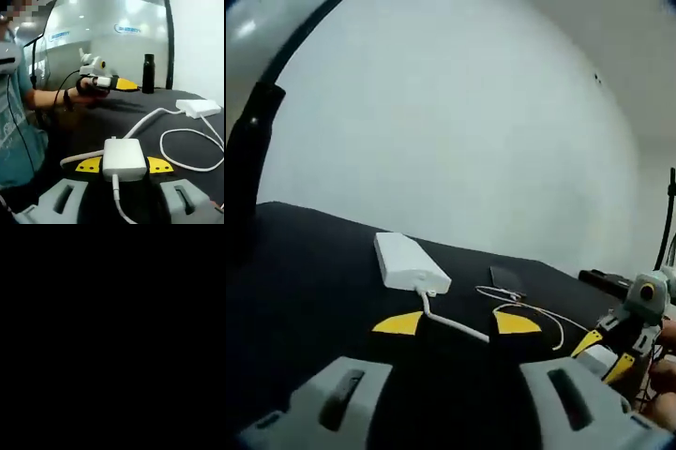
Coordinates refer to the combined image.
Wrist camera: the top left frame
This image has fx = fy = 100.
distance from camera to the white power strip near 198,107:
8.4 inches
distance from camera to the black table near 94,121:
9.1 inches
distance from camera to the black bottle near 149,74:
17.9 inches
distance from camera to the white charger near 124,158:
3.4 inches
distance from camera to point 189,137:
5.9 inches
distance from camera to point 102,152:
5.1 inches
